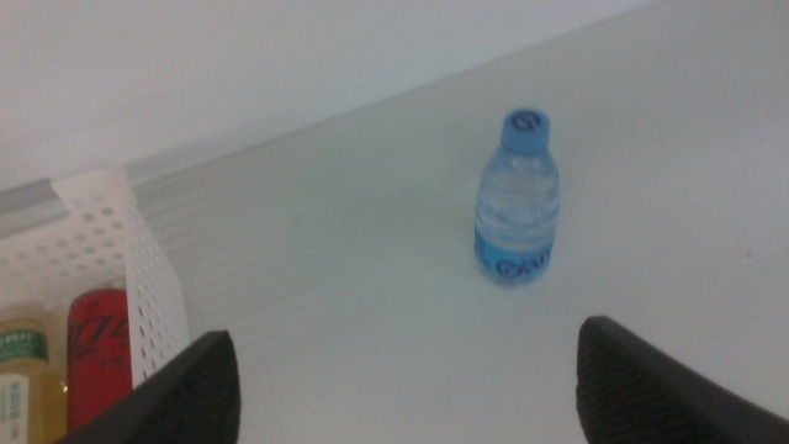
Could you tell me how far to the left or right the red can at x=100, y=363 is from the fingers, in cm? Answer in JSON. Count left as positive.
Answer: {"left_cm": 21.8}
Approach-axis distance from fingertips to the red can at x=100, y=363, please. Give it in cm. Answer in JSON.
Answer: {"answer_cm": 24.5}
